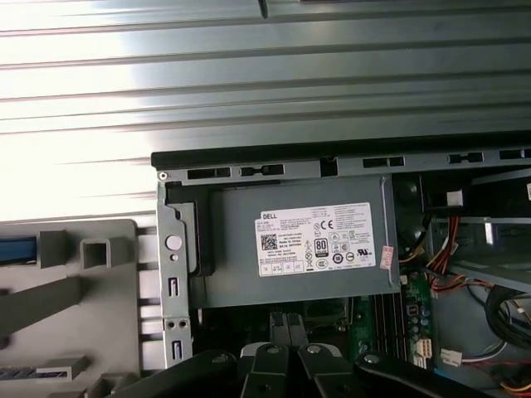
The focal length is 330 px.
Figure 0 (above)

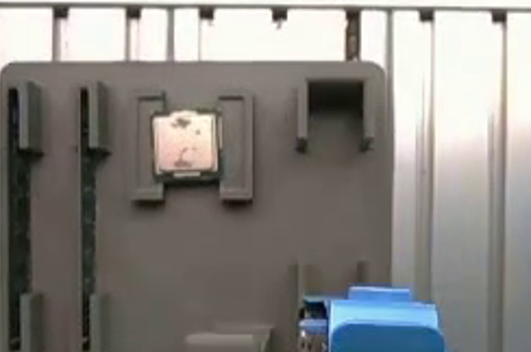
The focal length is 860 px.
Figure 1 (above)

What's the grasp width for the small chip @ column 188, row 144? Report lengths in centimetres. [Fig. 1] approximately 3.4 centimeters
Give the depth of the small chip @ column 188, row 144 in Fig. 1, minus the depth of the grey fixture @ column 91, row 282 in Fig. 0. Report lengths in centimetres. 8.9 centimeters
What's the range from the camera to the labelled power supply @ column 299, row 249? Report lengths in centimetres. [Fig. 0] approximately 21.6 centimeters
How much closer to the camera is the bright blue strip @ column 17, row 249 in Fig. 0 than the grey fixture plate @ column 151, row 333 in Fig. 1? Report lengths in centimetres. 16.3 centimeters
